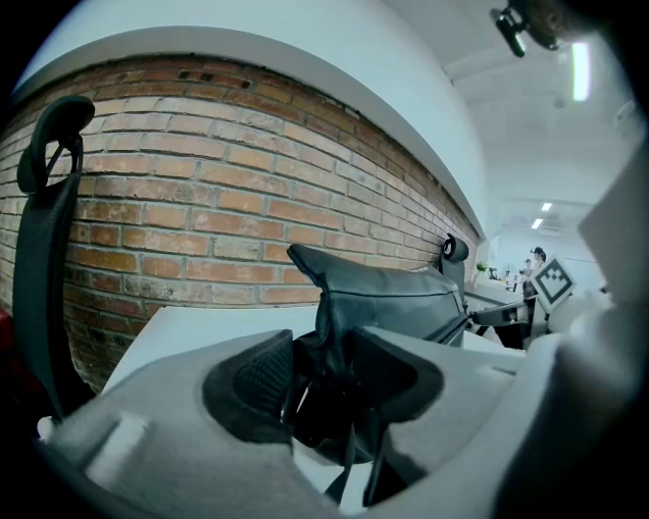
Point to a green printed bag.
No green printed bag visible
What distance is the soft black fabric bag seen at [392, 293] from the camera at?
~129 millimetres
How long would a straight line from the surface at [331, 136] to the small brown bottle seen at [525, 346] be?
Not in the image
